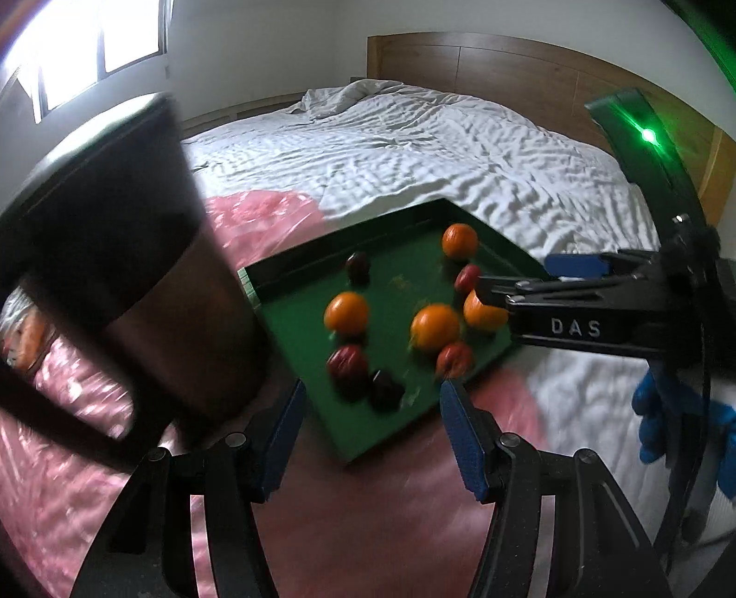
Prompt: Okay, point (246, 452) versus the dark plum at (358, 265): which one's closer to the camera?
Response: Should be point (246, 452).

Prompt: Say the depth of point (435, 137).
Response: Depth: 718 millimetres.

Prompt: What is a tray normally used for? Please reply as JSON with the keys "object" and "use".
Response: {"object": "tray", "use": "holding or carrying items together"}

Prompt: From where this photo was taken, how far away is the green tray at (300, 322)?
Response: Depth: 269 millimetres.

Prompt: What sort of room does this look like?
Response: It looks like a bedroom.

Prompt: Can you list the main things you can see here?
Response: I can see round orange, red and dark fruits on a green tray, a bed with white bedding and a wooden headboard, a pinkish-red sheet, a window, a large dark object on the left, black gripper parts and a blue-gloved hand.

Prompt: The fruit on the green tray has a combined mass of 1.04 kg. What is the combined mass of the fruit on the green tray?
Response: The fruit on the green tray has a combined mass of 1.04 kg.

